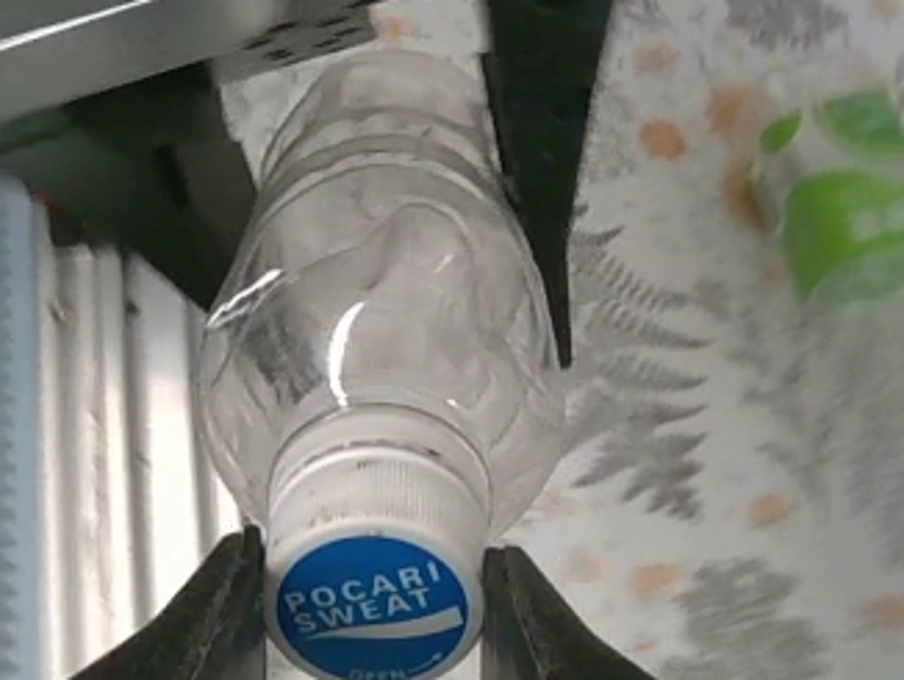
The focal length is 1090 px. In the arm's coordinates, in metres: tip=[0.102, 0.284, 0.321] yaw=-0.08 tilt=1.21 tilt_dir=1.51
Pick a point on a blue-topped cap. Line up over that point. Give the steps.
Blue-topped cap: pixel (375, 603)
Where the gripper would land: (380, 563)
Gap right in the image ≈ 0.002 m
Gap up in the image ≈ -0.011 m
Image right, in the arm's axes = (cos(yaw), sin(yaw)) = (cos(-0.08), sin(-0.08)) = (0.997, -0.080)
Image up, in the arm's axes = (-sin(yaw), cos(yaw)) = (0.080, 0.997)
Move = gap right × image right + gap up × image up = 0.002 × (0.997, -0.080) + (-0.011) × (0.080, 0.997) = (0.001, -0.011) m
New position = tip + move = (0.102, 0.284) + (0.001, -0.011) = (0.103, 0.273) m
Length of the move = √(0.001² + (-0.011)²) = 0.011 m
Lined up to begin with (within 0.02 m)? 0.011 < 0.02, so yes
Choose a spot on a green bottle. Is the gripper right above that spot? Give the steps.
Green bottle: pixel (844, 198)
Where the gripper would land: (380, 563)
Gap right in the image ≈ 0.169 m
Gap up in the image ≈ 0.203 m
Image right, in the arm's axes = (cos(yaw), sin(yaw)) = (cos(-0.08), sin(-0.08)) = (0.997, -0.080)
Image up, in the arm's axes = (-sin(yaw), cos(yaw)) = (0.080, 0.997)
Move = gap right × image right + gap up × image up = 0.169 × (0.997, -0.080) + 0.203 × (0.080, 0.997) = (0.185, 0.189) m
New position = tip + move = (0.102, 0.284) + (0.185, 0.189) = (0.287, 0.473) m
Length of the move = √(0.185² + 0.189²) = 0.264 m
Lined up (within 0.02 m)? 0.264 ≥ 0.02, so no
